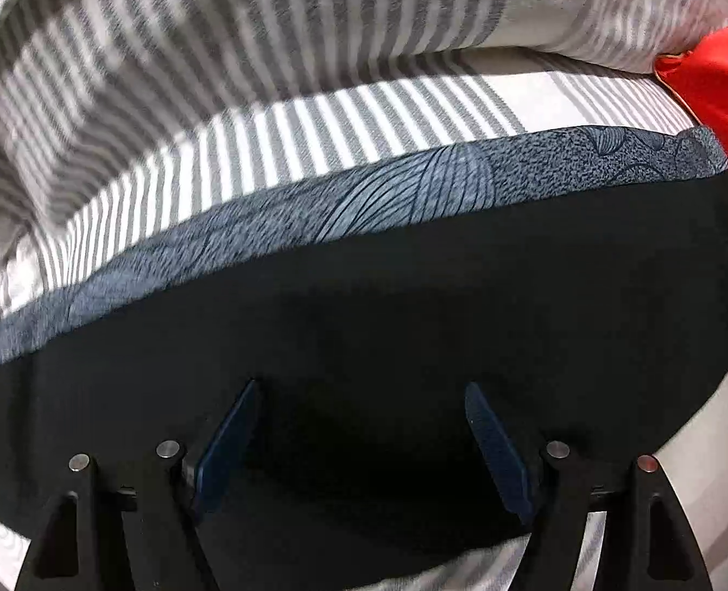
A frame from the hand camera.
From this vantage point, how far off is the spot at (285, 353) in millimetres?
137
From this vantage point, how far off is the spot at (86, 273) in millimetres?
188
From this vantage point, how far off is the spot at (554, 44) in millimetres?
153
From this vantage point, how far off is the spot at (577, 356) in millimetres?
129
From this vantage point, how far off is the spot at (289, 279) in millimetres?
149
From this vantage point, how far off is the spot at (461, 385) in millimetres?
128
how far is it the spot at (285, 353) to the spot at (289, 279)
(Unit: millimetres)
34
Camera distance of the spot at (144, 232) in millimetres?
184
